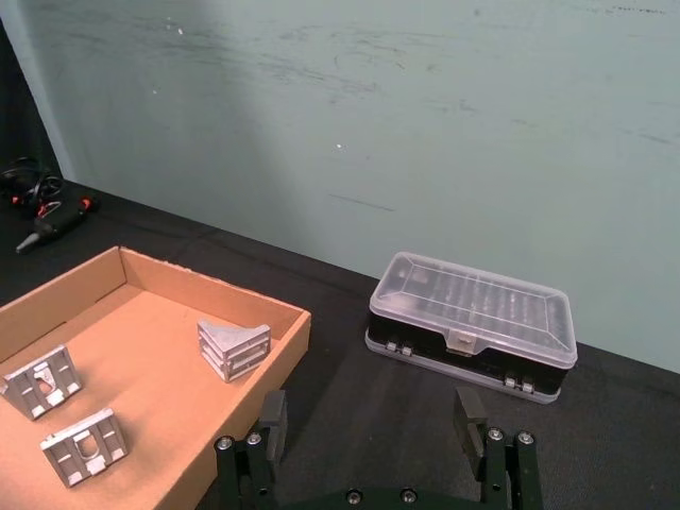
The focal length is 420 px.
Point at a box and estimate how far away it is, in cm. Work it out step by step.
Location: (478, 326)
Edges: (373, 293), (576, 354)
Size in pixels = √((576 - 373)² + (354 - 293)²) = 212 px
Real size ≈ 15.5 cm
Distance = focal length · real size / size in pixels = 420 · 15.5 / 212 = 30.7 cm
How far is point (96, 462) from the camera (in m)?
0.24
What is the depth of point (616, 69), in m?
0.48
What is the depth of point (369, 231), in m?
0.74
